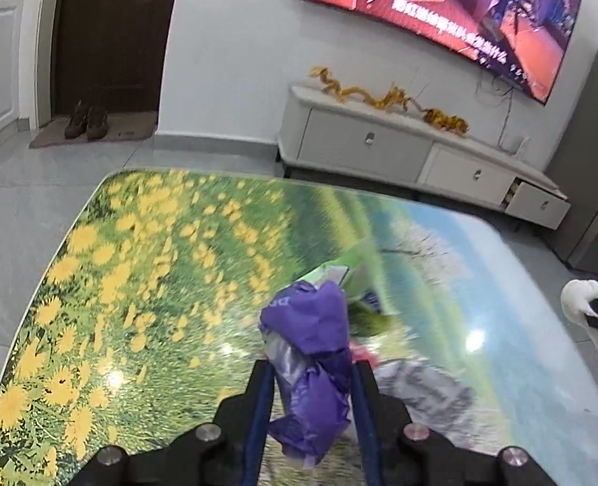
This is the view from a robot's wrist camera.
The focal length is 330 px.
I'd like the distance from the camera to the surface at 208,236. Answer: 0.31 meters
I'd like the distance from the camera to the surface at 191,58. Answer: 1.29 meters
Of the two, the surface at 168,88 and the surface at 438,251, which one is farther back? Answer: the surface at 168,88
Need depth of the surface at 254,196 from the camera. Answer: 0.39 meters
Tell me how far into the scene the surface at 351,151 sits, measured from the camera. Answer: 1.36 meters
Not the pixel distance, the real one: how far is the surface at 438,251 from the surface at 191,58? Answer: 1.40 meters
